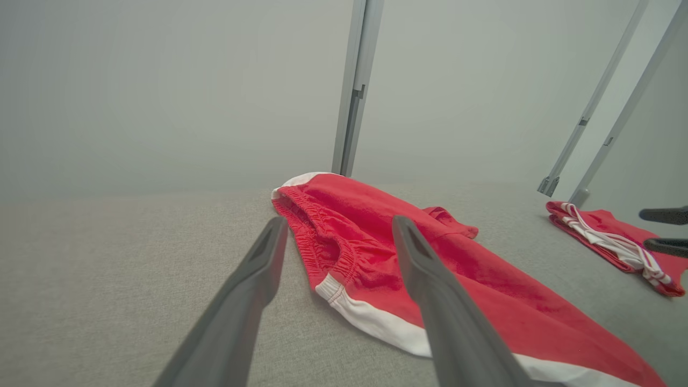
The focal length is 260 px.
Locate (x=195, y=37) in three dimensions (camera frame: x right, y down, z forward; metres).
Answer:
(-0.282, -0.290, 0.501)

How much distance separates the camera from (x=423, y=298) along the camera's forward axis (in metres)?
0.074

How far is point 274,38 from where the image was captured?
553 millimetres

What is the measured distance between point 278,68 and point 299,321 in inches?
21.12

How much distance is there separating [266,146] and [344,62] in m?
0.275

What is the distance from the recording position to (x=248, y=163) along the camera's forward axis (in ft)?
2.147

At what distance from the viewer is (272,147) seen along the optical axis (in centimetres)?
65.9

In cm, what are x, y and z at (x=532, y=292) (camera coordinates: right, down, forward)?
(17.4, 9.5, 23.9)

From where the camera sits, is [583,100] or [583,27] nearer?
[583,27]

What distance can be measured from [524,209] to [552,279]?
0.651 ft

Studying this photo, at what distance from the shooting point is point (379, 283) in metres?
0.217

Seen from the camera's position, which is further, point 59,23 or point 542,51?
point 542,51

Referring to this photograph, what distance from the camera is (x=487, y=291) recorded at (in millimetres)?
227

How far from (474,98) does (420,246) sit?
857 mm

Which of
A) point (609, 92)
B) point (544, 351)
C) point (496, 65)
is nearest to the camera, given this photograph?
point (544, 351)

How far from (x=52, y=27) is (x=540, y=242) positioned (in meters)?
0.840

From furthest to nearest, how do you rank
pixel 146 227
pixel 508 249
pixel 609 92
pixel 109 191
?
pixel 609 92
pixel 109 191
pixel 508 249
pixel 146 227

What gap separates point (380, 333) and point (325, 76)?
573mm

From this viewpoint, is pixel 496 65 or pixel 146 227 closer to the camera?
pixel 146 227

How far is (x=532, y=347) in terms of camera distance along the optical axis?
0.644ft

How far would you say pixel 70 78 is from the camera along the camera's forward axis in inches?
17.91

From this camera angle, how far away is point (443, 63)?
28.37 inches

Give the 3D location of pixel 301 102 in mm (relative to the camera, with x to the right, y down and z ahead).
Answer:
(-96, -203, 636)
